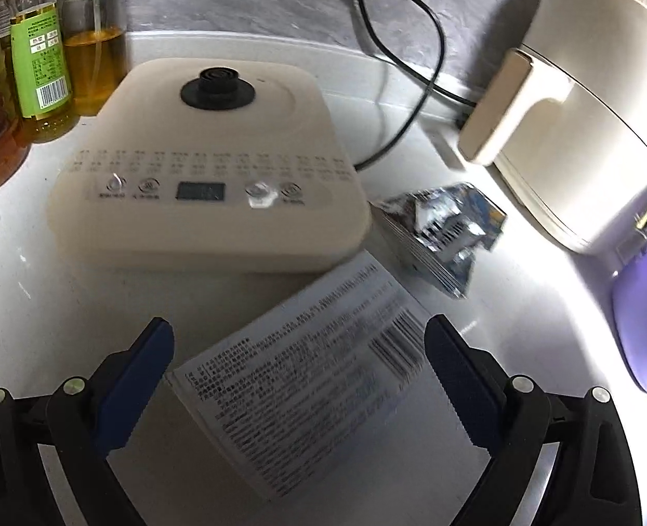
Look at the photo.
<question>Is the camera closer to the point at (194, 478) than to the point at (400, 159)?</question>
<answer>Yes</answer>
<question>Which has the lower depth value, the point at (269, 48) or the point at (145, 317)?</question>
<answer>point at (145, 317)</answer>
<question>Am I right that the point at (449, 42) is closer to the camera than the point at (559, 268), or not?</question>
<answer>No</answer>
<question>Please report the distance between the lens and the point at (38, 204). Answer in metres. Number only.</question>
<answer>0.137</answer>
